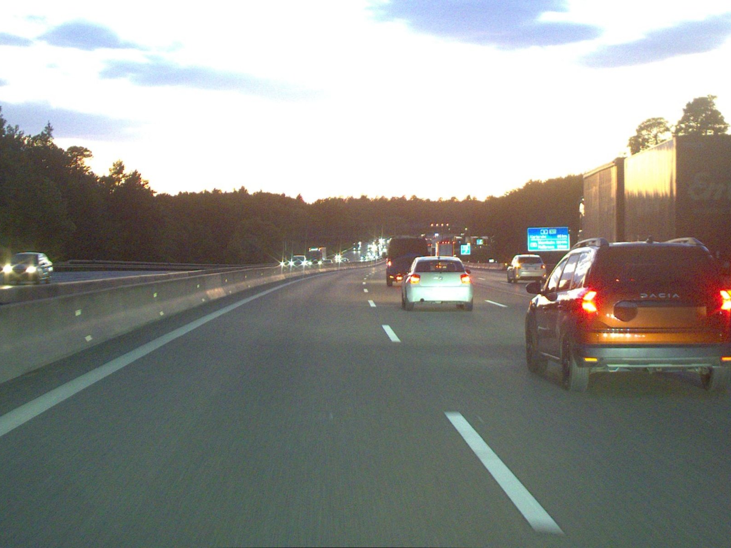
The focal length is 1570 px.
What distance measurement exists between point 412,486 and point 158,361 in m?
11.7

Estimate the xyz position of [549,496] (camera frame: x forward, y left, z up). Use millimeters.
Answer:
(9918, -1161, -1393)

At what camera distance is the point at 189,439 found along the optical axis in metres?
12.6

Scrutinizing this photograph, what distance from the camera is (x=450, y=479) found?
1062 cm

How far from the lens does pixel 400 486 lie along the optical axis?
404 inches

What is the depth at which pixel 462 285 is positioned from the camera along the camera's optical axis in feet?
128

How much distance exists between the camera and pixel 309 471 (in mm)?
10974

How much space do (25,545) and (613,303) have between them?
840cm

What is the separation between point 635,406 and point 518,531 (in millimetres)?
7280

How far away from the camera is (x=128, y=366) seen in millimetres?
20370

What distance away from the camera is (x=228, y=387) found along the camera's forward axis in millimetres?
17401

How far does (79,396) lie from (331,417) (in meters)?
3.25

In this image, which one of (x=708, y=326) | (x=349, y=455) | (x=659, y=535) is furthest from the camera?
(x=708, y=326)

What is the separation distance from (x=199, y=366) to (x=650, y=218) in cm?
2025

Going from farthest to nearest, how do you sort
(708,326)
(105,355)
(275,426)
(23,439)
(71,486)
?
(105,355), (708,326), (275,426), (23,439), (71,486)

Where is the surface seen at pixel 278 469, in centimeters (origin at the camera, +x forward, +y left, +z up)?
(1102, 62, -137)

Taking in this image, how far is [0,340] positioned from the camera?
1760cm

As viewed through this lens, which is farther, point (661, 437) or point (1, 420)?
point (1, 420)

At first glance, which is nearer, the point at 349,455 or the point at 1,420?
the point at 349,455

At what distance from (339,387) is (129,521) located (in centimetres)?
873

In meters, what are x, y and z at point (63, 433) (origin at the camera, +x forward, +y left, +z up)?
(13.16, 2.55, -1.33)

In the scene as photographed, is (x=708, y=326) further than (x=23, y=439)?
Yes

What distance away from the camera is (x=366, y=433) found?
13.3 metres
